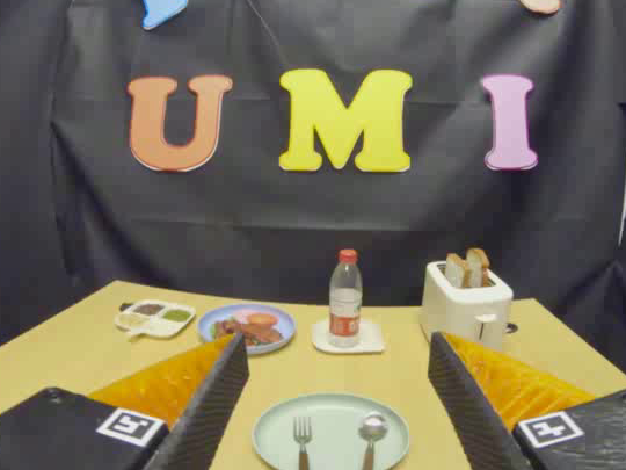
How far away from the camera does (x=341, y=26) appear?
2.825 feet

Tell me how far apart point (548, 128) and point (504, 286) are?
0.617m

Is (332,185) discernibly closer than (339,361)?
No

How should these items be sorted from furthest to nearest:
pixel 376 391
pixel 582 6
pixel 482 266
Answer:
pixel 582 6 > pixel 482 266 > pixel 376 391

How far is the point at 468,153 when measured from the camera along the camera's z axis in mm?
919

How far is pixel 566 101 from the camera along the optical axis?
2.731 ft

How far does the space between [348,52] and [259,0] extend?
331 mm

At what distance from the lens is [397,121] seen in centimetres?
92.2

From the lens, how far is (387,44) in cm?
86.5

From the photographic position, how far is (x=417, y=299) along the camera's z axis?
1.026 m

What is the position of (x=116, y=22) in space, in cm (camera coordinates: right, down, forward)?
(-67.1, -74.3, 89.6)

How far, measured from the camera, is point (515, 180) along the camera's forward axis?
92.5 cm

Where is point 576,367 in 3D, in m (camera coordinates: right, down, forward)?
(0.472, 0.313, 0.525)

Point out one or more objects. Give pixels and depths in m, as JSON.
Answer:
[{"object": "plate", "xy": [278, 432], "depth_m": 0.458}]

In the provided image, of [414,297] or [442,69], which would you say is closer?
[442,69]

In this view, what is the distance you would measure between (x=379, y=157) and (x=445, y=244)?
12.97 inches

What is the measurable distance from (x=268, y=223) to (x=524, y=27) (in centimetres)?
100.1

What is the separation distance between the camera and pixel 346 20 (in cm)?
85.5
